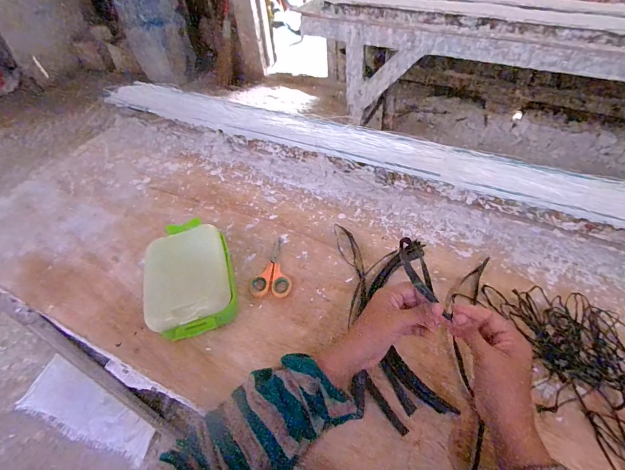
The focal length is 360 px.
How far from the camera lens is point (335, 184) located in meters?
0.700

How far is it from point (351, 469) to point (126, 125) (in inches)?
35.48

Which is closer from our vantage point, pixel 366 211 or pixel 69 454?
pixel 366 211

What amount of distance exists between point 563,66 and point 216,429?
143.7cm

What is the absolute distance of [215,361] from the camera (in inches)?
18.99

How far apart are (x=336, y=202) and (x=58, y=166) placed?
62.2 centimetres

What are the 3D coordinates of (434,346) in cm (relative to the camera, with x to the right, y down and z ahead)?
(16.3, 14.8, 47.4)

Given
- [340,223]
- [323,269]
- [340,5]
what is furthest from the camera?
[340,5]

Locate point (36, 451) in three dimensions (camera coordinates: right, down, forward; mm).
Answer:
(-896, 701, 1155)

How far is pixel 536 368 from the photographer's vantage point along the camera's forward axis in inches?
17.41

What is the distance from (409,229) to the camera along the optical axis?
0.611 metres

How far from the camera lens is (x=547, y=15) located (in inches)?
46.76

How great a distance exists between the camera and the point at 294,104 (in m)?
2.556

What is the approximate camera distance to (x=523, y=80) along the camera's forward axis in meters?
2.190

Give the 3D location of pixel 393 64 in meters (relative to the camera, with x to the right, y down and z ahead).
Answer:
(0.320, -0.673, 1.405)

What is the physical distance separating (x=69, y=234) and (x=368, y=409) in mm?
606

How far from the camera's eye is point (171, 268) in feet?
1.632

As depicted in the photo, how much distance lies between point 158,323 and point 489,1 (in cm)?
153.7

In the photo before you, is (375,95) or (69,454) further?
(375,95)

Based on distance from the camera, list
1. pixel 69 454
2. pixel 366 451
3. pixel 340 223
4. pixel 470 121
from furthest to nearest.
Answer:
pixel 470 121 → pixel 69 454 → pixel 340 223 → pixel 366 451

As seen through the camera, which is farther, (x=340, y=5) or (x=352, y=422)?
(x=340, y=5)

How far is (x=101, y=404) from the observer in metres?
1.224

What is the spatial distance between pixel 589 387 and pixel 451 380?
0.153 m
